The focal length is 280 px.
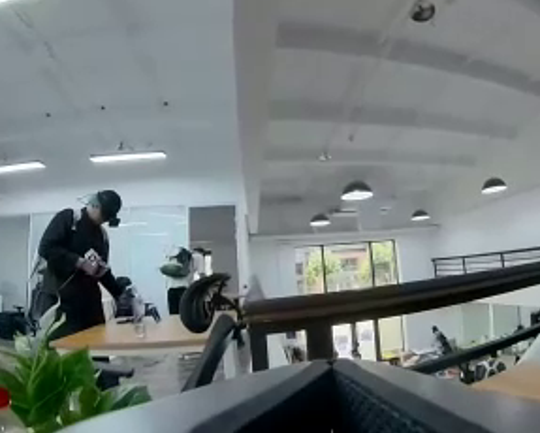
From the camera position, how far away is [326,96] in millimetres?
4433

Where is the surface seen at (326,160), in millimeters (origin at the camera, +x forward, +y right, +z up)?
(6063, 1205, 1225)

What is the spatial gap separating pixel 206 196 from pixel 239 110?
4.03 m

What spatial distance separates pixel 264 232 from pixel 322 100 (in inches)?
165.61

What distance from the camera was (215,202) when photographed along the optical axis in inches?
228.06

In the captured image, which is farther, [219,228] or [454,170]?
[454,170]

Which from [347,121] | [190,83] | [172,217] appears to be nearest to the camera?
[190,83]

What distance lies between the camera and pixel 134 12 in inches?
105.92

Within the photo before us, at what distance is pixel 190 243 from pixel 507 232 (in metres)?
7.29

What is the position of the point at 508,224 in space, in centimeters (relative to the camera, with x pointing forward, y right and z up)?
(537.4, 572.1, -17.3)

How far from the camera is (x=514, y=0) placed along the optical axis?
1872 mm

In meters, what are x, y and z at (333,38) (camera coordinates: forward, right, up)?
(3.233, 0.732, 2.278)

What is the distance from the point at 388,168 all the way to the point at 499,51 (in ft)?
13.50

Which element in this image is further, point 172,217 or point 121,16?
point 172,217

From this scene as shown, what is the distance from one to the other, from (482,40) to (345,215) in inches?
221.07

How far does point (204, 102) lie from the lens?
450.6 centimetres

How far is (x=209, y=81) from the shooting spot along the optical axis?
4.03m

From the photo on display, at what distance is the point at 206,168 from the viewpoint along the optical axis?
5.83 m

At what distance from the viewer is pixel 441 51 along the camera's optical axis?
10.463ft

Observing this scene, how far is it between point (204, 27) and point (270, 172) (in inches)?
166.64

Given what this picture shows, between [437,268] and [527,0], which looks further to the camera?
[437,268]

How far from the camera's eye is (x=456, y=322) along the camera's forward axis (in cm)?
740.4

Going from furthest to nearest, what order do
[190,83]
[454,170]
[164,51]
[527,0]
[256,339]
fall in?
[454,170] > [190,83] > [164,51] > [527,0] > [256,339]
